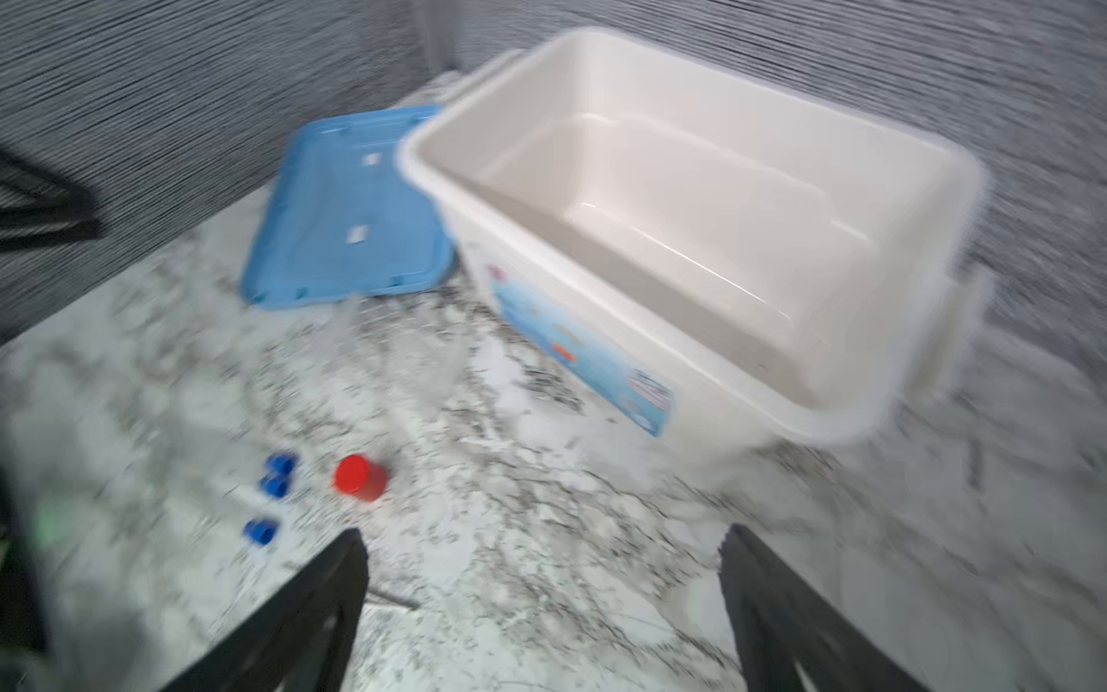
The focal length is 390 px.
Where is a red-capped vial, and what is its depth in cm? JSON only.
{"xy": [358, 477], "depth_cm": 30.1}
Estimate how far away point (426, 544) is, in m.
0.308
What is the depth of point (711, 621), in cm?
27.1
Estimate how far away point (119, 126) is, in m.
0.475
